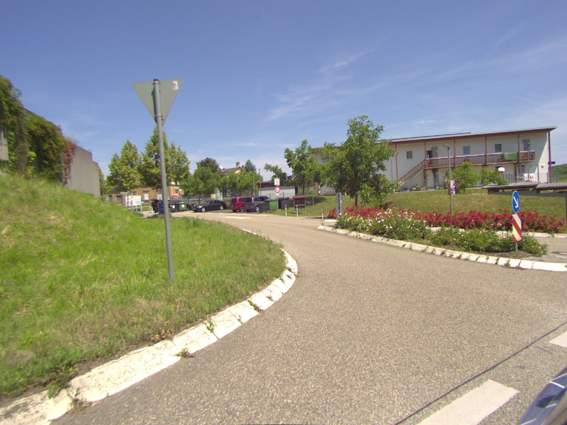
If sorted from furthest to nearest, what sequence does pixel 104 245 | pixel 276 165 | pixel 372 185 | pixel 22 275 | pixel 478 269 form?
pixel 276 165 → pixel 372 185 → pixel 104 245 → pixel 478 269 → pixel 22 275

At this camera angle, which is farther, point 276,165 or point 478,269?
point 276,165

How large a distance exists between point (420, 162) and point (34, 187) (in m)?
44.8

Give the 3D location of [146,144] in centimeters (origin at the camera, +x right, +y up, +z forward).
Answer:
(-1167, 559, 2967)

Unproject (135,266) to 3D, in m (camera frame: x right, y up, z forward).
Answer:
(-3.03, -1.07, 7.17)

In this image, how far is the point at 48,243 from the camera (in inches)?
308

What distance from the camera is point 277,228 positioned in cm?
1857

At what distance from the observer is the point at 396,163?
47.8m

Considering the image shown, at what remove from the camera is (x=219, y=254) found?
7862 mm

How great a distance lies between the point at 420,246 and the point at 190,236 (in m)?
8.16

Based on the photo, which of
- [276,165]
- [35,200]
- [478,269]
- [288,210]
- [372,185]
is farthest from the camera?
[276,165]

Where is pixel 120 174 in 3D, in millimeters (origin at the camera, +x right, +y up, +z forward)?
(-17162, 3844, 36777)

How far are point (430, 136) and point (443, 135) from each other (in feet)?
4.76

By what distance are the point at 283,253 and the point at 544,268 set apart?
623 centimetres

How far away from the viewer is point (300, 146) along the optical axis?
40131 millimetres

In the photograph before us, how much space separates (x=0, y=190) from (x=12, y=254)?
438 centimetres

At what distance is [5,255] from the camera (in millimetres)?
6388

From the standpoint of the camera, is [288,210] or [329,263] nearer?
[329,263]

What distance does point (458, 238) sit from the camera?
11045mm

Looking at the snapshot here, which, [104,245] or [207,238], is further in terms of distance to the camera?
[207,238]

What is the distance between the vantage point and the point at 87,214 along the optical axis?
12162mm

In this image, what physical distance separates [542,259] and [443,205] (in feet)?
50.6

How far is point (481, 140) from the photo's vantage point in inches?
1796
